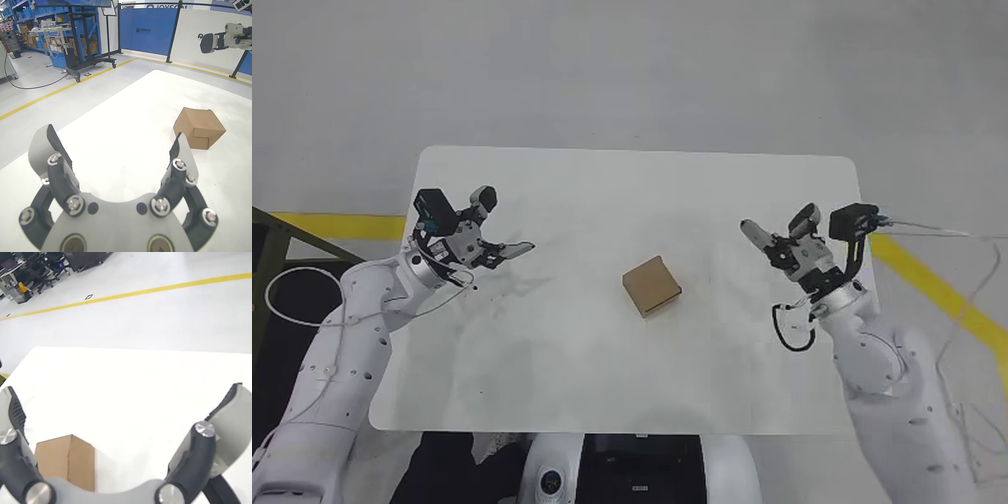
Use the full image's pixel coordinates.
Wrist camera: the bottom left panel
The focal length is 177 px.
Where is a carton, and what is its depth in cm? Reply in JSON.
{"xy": [66, 459], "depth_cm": 28.6}
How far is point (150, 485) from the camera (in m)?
0.06
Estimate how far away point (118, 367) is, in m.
0.48
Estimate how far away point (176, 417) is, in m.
0.33
